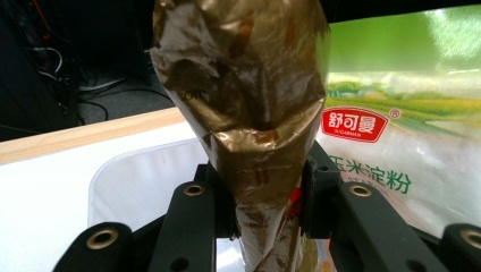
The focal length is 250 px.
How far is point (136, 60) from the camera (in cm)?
127.7
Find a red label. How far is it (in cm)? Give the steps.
Position in the image: (354, 124)
Edge pixels: (350, 138), (356, 108)
Size in pixels = √((356 - 350)² + (138 - 108)²) = 31 px
True size ≈ 1.8 cm
Depth = focal length × true size / size in pixels = 250 × 1.8 / 31 = 14.5 cm
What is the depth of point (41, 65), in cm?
118.8
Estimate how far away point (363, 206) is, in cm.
6.5
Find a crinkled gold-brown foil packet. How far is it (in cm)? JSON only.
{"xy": [225, 88], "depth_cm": 5.7}
